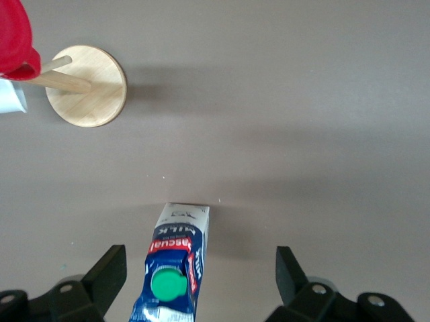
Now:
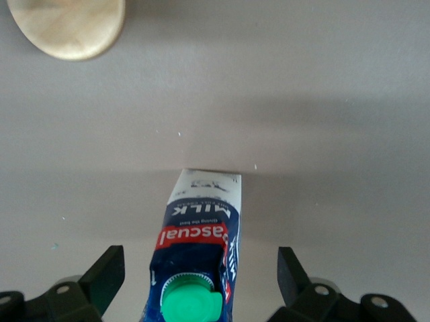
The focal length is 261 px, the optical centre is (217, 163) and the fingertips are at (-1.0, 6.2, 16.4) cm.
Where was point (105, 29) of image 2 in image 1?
[112, 107]
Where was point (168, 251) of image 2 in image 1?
[155, 254]
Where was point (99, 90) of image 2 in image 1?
[105, 146]
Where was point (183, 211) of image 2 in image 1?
[165, 231]
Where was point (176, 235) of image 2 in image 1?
[160, 245]
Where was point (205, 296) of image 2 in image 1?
[176, 279]
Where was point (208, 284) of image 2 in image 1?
[178, 272]
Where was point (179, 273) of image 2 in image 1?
[162, 266]
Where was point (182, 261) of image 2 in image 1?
[163, 260]
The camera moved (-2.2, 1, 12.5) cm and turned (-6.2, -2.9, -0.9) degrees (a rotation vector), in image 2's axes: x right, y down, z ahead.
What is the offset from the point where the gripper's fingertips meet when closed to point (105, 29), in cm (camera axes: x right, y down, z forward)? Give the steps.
Same point in image 1: (112, 107)
Lens distortion: small
Without the rotation = (112, 107) rotated by (6.2, 2.9, 0.9) degrees = (125, 76)
Shift in y = 76 - 29 = 47 px
Pixels from centre = 76 - 163 = -87 px
Depth = (focal length · move down - pixels from centre · move ahead) / shift = (261 · 1 - (-87) · 12.5) / 47 = (261 - (-1087.5)) / 47 = 1348.5 / 47 = 28.7 cm
Right of the camera ≈ -12.4 cm
Down from the camera ≈ -15.0 cm
Offset = (right, down, depth) - fingertips = (-12.4, -15.0, 28.7) - (-1.0, 6.2, 16.4) = (-11.4, -21.2, 12.3) cm
Between the fingers? no
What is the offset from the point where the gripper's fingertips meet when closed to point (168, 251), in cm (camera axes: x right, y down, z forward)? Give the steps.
Same point in image 1: (155, 254)
Lens distortion: small
Without the rotation = (155, 254) rotated by (6.2, 2.9, 0.9) degrees = (169, 222)
Shift in y = 222 - 251 = -29 px
Pixels from centre = 222 - 163 = 59 px
Depth = (focal length · move down - pixels from centre · move ahead) / shift = (261 · 1 - 59 · 12.5) / (-29) = (261 - 737.5) / (-29) = -476.5 / (-29) = 16.4 cm
Right of the camera = (x - centre x) · depth / focal length = (168 - 217) · 16.4 / 261 = -3.1 cm
Down from the camera = (y - centre y) · depth / focal length = (251 - 163) · 16.4 / 261 = 5.5 cm
Offset = (right, down, depth) - fingertips = (-3.1, 5.5, 16.4) - (-1.0, 6.2, 16.4) = (-2.1, -0.7, 0.0) cm
Between the fingers? maybe
